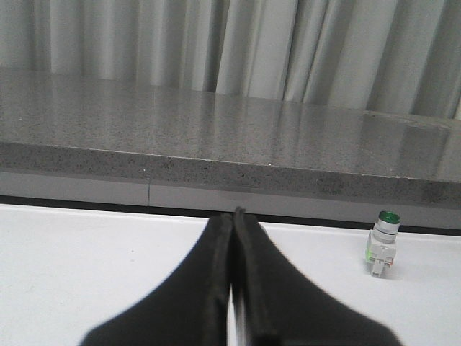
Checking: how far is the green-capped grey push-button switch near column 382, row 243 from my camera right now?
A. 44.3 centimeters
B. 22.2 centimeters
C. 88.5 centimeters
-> A
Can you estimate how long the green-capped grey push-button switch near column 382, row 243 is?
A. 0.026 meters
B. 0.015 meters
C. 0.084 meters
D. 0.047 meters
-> C
